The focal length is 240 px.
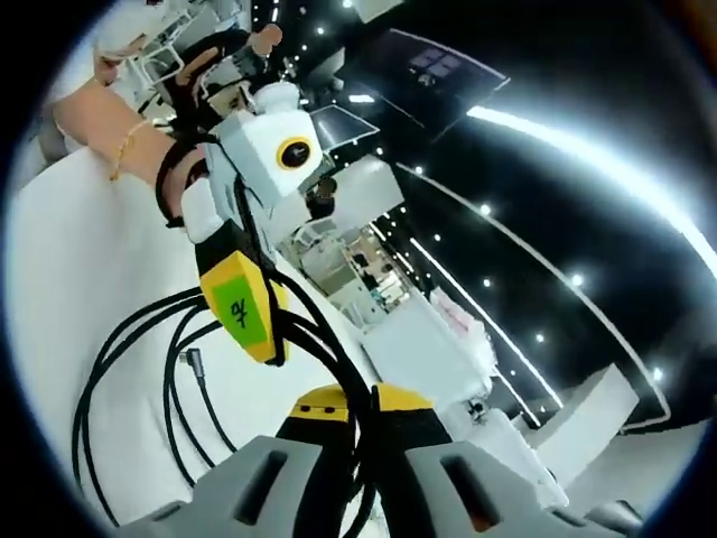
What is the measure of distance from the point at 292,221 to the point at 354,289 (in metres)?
1.440

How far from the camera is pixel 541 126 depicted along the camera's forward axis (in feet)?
4.053

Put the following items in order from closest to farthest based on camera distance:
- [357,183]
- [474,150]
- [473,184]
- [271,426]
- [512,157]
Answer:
1. [271,426]
2. [512,157]
3. [474,150]
4. [473,184]
5. [357,183]

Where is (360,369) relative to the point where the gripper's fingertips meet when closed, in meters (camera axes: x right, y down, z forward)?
(-0.044, 0.223, 0.496)

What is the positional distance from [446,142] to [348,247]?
2.479m

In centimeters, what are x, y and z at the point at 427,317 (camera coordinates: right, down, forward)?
(18.0, 15.4, 74.2)

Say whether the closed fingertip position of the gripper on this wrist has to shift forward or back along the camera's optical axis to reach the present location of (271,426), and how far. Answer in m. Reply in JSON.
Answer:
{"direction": "forward", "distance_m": 0.062}

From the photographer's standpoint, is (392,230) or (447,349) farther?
(392,230)

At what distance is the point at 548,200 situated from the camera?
6.812ft

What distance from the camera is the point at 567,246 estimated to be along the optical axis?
2.103m

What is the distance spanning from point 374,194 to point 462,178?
2.200m

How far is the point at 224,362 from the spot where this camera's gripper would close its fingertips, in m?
0.180

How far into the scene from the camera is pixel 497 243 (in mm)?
3536

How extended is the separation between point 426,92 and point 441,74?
0.100 meters

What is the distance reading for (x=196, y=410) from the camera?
12.3 cm

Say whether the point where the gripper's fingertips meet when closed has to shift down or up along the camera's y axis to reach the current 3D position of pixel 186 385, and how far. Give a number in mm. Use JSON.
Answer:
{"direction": "down", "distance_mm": 38}

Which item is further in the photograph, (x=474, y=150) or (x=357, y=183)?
(x=357, y=183)

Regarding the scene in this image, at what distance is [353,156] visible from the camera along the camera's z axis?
17.081 feet

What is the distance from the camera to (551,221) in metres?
2.184

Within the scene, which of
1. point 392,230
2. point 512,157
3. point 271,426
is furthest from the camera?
point 392,230

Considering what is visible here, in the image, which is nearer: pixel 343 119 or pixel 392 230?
pixel 343 119

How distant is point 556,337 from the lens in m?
3.021

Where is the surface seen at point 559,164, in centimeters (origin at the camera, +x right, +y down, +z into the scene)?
(189.2, -106.7, 164.6)

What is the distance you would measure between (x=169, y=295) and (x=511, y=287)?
176.50 inches

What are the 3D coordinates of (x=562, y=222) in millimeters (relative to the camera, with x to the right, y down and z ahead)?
(2180, -543, 2014)

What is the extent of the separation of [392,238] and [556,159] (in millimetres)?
4227

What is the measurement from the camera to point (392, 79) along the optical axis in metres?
0.628
